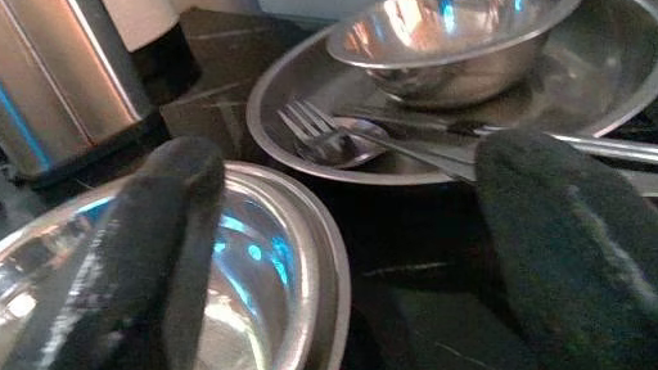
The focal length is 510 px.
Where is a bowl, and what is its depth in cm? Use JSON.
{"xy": [456, 39], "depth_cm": 27.9}
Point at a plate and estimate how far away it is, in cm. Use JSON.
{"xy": [613, 55], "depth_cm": 22.3}
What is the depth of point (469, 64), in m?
0.224
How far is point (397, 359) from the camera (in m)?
0.161
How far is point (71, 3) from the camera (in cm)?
31.9
